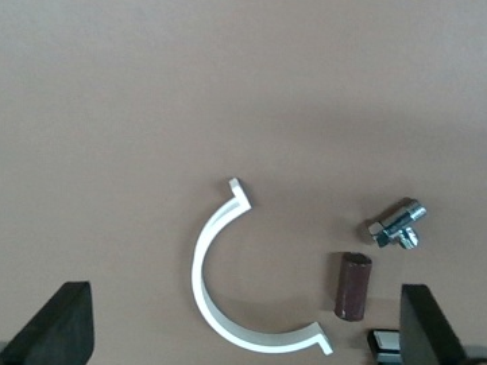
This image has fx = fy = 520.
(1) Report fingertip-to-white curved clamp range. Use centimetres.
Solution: roughly 38.4cm
